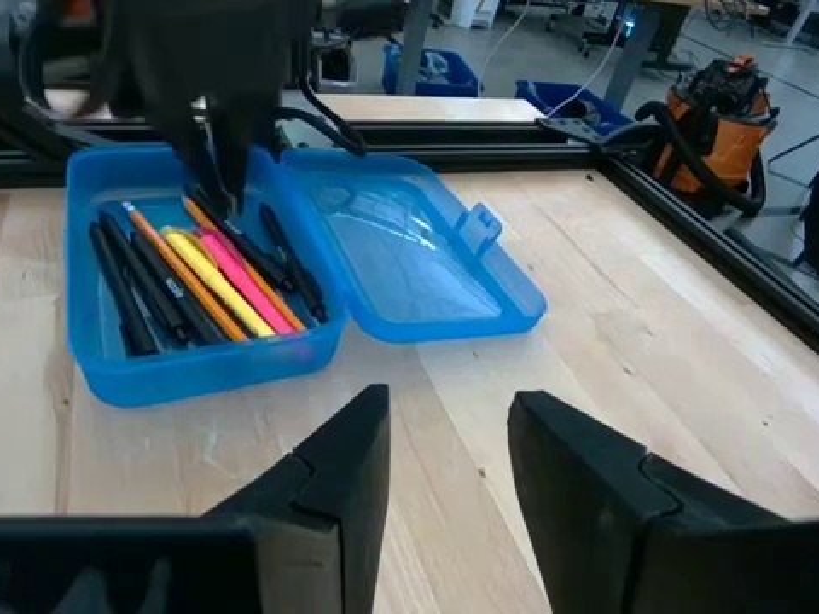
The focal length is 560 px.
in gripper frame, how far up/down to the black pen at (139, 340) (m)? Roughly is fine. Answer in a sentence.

The TCP, moving up or down in the end effector's frame to center on the black pen at (139, 340), needs to go 0.06 meters down.

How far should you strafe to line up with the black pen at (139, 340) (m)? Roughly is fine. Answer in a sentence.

Relative to the jaws, the side-to-side position of the black pen at (139, 340) is 0.15 meters to the left.

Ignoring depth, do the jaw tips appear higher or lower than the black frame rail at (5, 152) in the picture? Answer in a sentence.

In the picture, the jaw tips appear lower than the black frame rail at (5, 152).

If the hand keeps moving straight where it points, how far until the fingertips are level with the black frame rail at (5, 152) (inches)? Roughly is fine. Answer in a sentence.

In the gripper's forward direction, the gap from the tips to the black frame rail at (5, 152) measures 12 inches.

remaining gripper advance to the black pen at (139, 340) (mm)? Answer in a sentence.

The along-axis distance from the fingertips to the black pen at (139, 340) works out to 179 millimeters.

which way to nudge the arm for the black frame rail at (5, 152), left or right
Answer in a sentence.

With respect to the fingers, the black frame rail at (5, 152) is located on the left.

